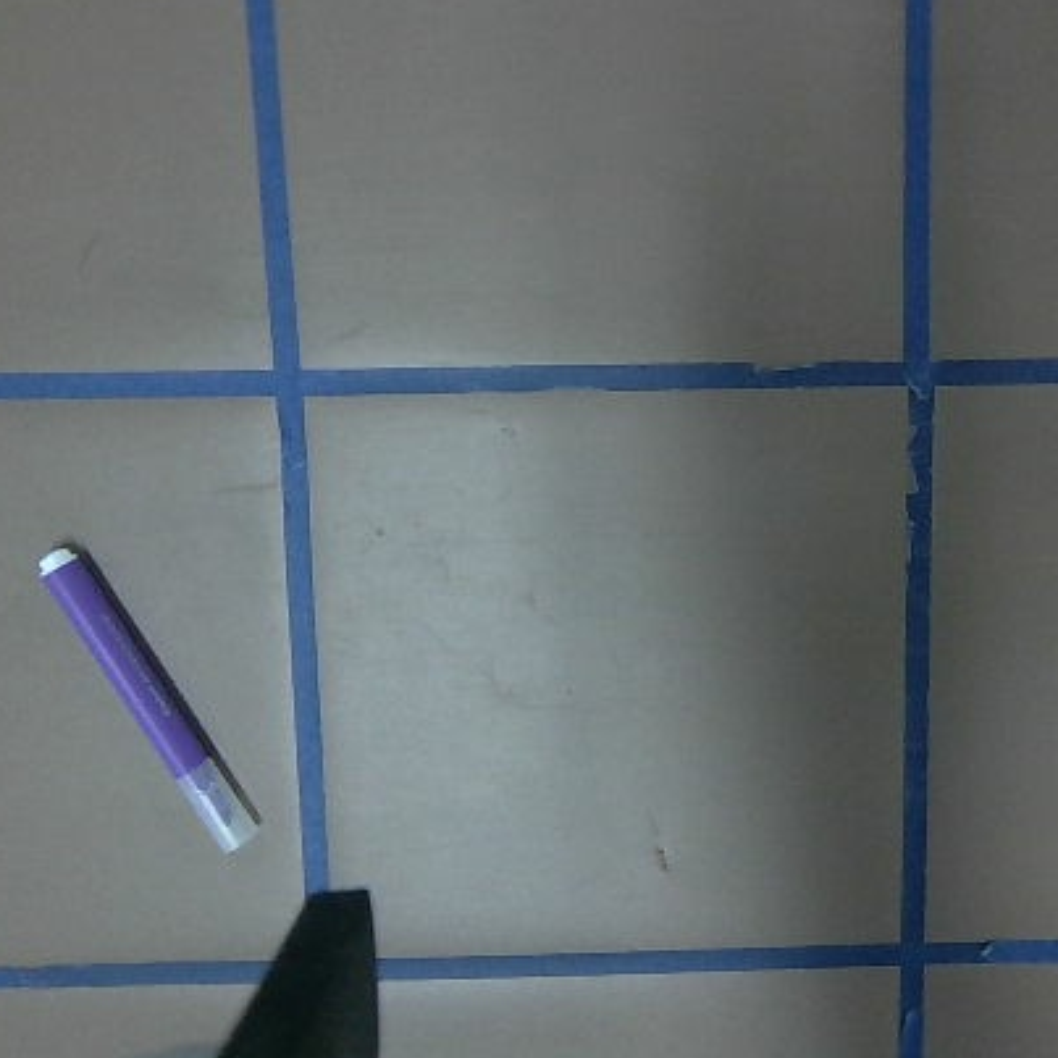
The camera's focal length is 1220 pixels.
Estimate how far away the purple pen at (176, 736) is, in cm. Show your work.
Real size ≈ 13.4 cm
Edge pixels: (54, 553), (246, 842)
Size in the image = √((246 - 54)² + (842 - 553)²) = 347 px
Depth = focal length · real size / size in the image = 1220 · 13.4 / 347 = 47.1 cm
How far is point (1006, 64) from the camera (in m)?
0.451
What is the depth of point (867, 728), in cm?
48.7
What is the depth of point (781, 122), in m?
0.451
